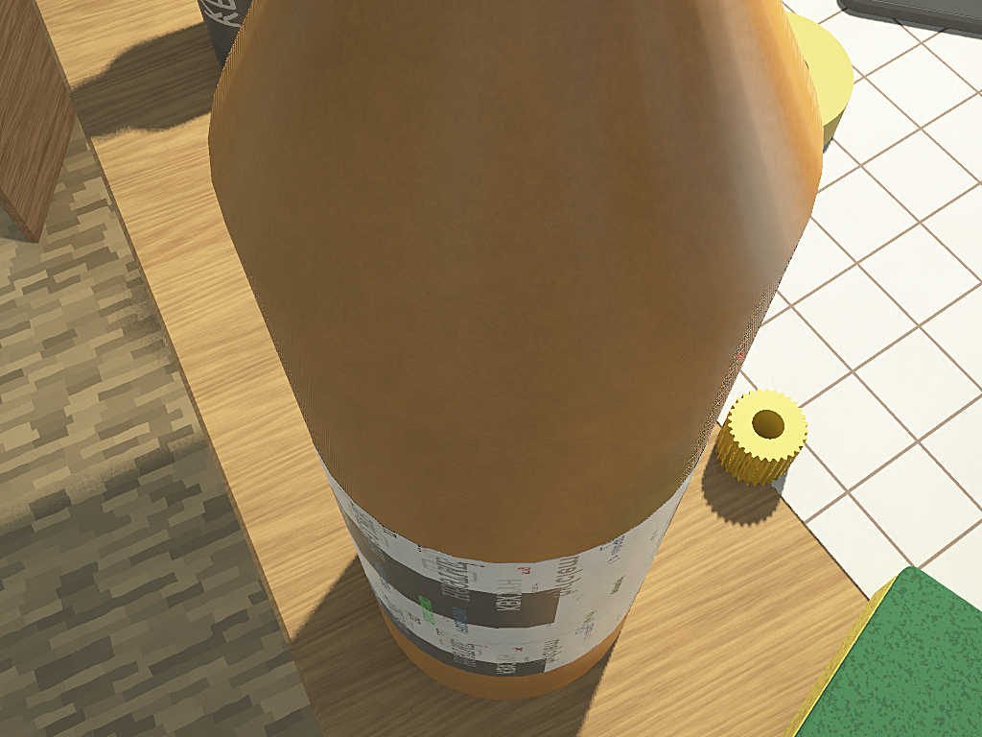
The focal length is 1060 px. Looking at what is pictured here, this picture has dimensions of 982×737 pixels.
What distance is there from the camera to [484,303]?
126mm

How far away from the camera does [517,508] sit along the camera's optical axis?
6.84 inches

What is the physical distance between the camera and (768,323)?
401 millimetres

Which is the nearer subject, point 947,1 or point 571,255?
point 571,255

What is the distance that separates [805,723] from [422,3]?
0.26 meters

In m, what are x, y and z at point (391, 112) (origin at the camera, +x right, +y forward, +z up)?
(-0.011, 0.115, 0.028)

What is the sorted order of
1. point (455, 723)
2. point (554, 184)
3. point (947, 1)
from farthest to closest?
1. point (947, 1)
2. point (455, 723)
3. point (554, 184)

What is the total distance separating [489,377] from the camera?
13.2 cm

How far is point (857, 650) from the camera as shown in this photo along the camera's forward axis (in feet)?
1.03

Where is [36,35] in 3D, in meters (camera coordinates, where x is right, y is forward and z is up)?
(-0.538, 1.255, 0.394)

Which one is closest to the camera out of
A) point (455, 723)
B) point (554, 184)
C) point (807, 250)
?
point (554, 184)

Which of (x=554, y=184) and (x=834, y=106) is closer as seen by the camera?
(x=554, y=184)

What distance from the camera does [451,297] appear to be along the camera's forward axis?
126 millimetres

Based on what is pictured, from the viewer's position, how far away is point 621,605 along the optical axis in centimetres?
27.9

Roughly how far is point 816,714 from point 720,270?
218mm

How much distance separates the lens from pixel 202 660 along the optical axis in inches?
41.97

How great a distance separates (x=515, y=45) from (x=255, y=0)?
0.05 meters

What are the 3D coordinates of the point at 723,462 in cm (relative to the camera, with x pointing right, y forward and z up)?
(8.2, 37.2, -3.3)

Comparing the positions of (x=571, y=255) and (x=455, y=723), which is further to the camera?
(x=455, y=723)

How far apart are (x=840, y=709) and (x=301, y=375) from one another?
21.8 centimetres

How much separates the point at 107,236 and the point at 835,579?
1.13 m

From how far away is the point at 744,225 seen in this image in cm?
13.1

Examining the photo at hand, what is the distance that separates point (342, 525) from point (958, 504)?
0.703ft
